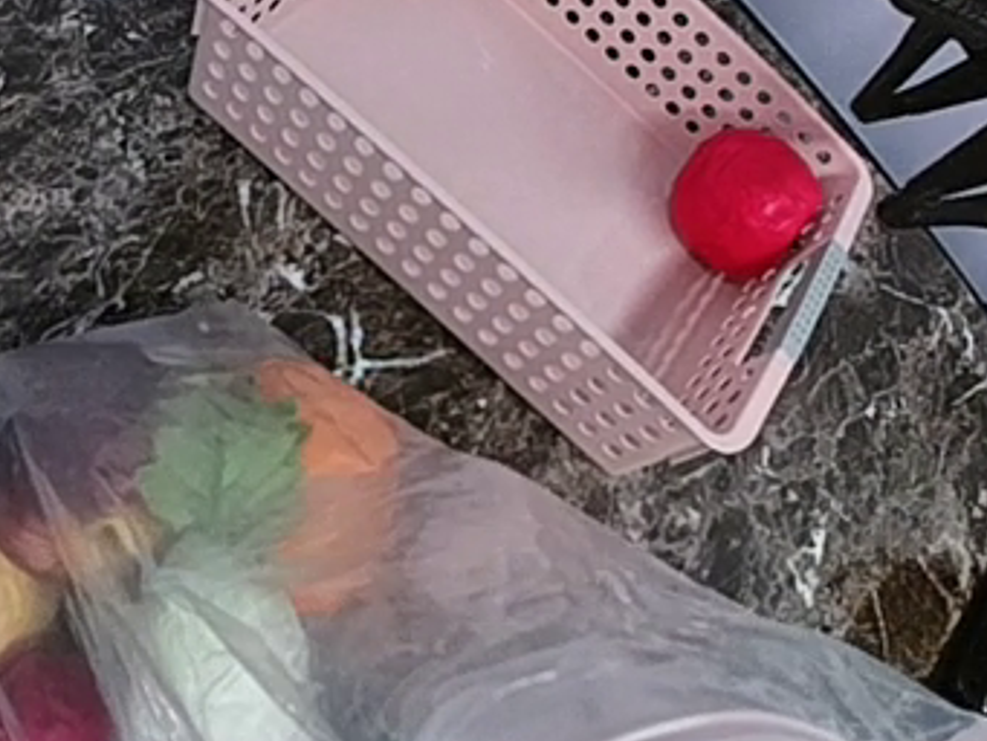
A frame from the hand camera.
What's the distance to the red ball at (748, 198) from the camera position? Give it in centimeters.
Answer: 45.6 cm
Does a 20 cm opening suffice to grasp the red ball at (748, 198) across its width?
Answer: Yes
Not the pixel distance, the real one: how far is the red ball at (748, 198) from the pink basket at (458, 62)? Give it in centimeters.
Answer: 16.5 cm
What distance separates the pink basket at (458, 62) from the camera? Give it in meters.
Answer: 0.508 m
